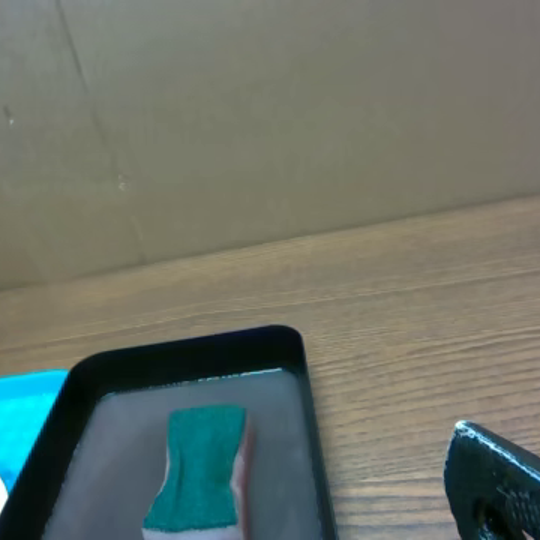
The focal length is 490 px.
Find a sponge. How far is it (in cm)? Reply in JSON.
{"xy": [195, 512], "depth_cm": 25.4}
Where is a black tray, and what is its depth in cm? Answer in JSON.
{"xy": [96, 459], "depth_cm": 35.1}
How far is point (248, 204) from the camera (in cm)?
60.6
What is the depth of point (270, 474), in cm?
30.5
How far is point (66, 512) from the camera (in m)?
0.31
